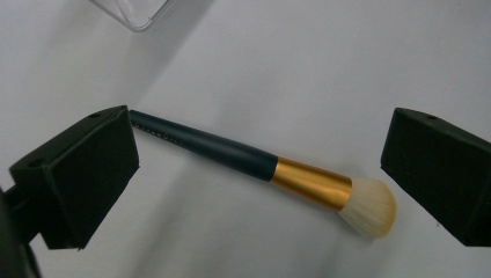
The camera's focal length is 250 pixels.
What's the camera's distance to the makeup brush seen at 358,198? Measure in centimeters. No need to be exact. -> 14 centimeters.
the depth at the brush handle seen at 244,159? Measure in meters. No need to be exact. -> 0.15 meters.
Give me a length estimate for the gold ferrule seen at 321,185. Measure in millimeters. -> 45 millimeters.
